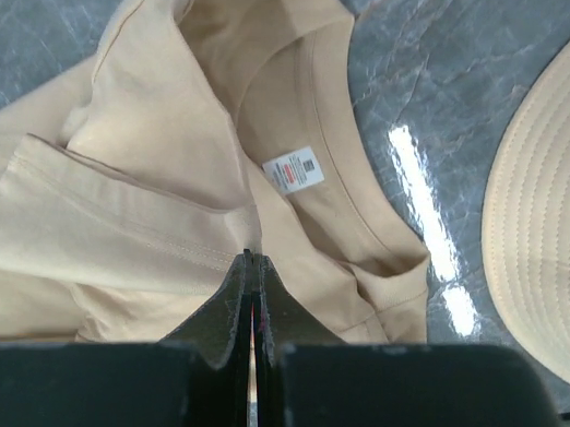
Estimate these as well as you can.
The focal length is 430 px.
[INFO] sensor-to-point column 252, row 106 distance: 27 cm
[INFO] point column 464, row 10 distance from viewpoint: 24 cm
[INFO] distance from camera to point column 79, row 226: 27 cm
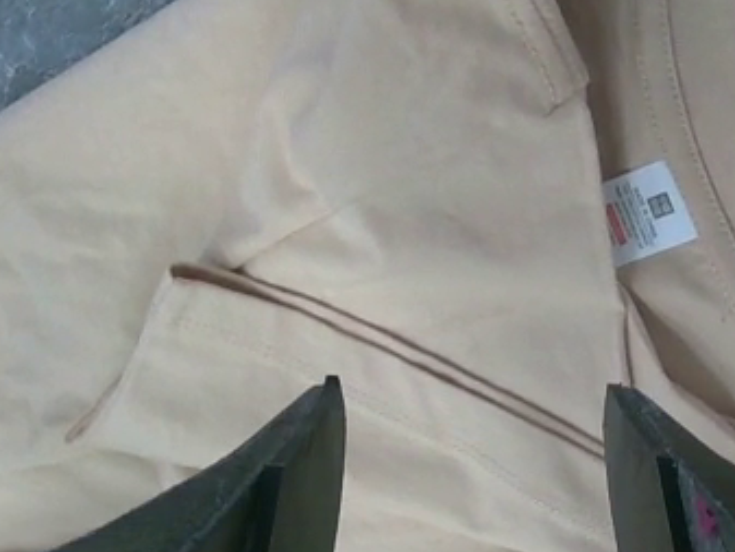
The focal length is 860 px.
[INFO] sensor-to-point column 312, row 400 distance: 14 cm
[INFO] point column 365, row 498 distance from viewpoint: 28 cm
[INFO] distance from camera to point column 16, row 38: 31 cm
